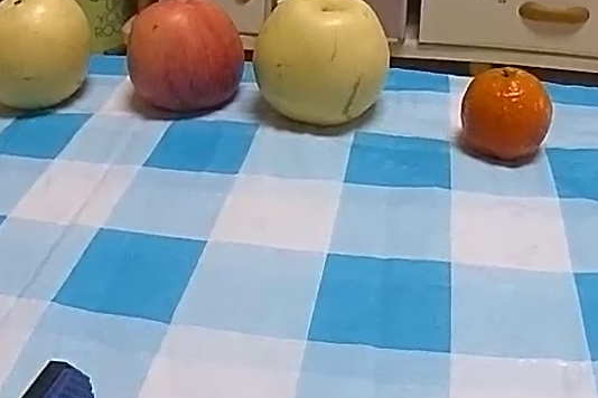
Would turning the camera left reduce the error in centring the red apple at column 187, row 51?
yes
Would pushing the red apple to the left, as seen from the camera, move it toward the small orange at column 504, row 112?
no
Where, right or left, would the small orange at column 504, row 112 be in a left-right mirrored copy of the picture?
left
